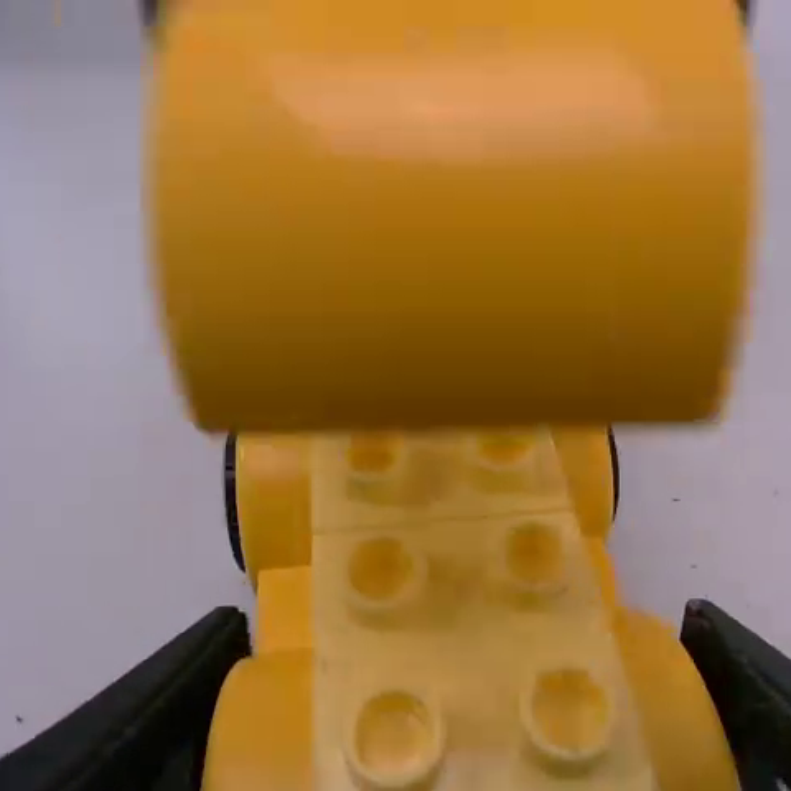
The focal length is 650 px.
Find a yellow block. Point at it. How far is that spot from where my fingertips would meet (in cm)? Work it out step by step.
Where the fingertips would meet: at (463, 640), depth ≈ 9.5 cm
Yellow block: at (468, 213), depth ≈ 3.5 cm
Forward = object depth - fingertip depth = 3.5 - 9.5 = -6.0 cm
Right of the fingertips ≈ 0.0 cm
Down from the fingertips ≈ -4.5 cm
Total distance = √(forward² + right² + down²) = √((-6.0)² + 0.0² + (-4.5)²) = 7.5 cm
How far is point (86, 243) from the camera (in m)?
0.18
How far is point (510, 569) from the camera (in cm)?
7.3
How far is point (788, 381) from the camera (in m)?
0.15
